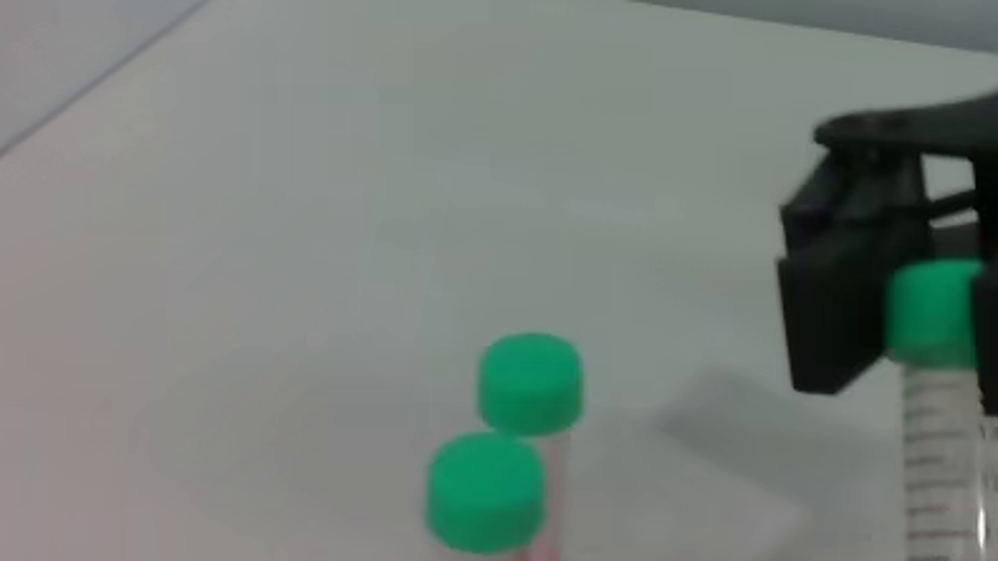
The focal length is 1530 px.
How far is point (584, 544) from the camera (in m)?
0.425
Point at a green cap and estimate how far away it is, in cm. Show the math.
Location: (531, 377)
Opposite edges: (478, 385), (582, 385)
Apparent span = 582 - 478 = 104 px
Physical span: about 2.0 cm
Depth = focal length * physical span / apparent span = 1530 * 2.0 / 104 = 29.4 cm
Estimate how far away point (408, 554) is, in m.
0.415
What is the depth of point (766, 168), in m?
0.636
